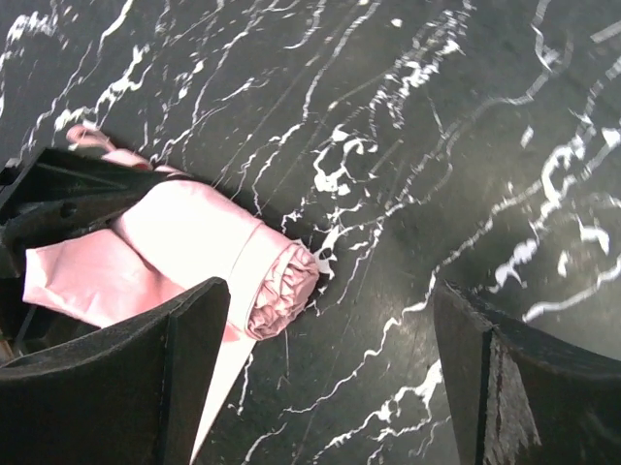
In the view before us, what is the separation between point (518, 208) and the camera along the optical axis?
0.704 feet

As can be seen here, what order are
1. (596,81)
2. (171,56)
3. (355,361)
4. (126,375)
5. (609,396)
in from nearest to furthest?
(609,396) → (126,375) → (596,81) → (355,361) → (171,56)

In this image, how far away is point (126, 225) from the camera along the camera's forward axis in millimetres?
250

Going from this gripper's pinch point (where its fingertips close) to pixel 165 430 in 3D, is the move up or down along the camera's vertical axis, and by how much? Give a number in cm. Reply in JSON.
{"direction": "down", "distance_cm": 2.7}

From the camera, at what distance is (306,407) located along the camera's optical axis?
27.1 centimetres

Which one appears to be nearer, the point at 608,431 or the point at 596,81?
the point at 608,431

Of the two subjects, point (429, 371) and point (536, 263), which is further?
point (429, 371)

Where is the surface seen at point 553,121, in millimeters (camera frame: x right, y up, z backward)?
(126, 58, -207)

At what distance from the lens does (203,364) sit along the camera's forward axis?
126mm

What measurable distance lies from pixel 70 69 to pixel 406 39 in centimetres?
29.0

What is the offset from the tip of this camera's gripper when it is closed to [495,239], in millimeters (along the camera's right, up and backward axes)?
(94, 15, -71)

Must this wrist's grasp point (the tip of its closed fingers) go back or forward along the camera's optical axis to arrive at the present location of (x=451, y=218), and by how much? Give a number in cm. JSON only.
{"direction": "forward", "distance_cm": 8.1}

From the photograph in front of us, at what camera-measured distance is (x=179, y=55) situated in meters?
0.32

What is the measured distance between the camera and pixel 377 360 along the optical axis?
25.0cm

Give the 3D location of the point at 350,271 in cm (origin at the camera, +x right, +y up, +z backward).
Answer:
(2.5, -2.4, -25.8)

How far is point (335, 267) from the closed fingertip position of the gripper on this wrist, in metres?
0.11

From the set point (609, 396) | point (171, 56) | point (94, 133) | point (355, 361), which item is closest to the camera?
point (609, 396)

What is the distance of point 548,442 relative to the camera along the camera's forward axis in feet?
0.20

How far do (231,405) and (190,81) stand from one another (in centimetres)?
23.3

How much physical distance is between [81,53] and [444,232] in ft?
1.09

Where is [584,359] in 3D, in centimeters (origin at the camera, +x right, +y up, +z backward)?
(4.9, -2.3, -7.0)

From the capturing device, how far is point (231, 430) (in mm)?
297

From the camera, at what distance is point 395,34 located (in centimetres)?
24.6

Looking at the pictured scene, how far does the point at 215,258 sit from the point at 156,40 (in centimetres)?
19.6

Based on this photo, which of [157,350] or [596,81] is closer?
[157,350]

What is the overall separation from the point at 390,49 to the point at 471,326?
0.20 m

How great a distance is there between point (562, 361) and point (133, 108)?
0.35 m
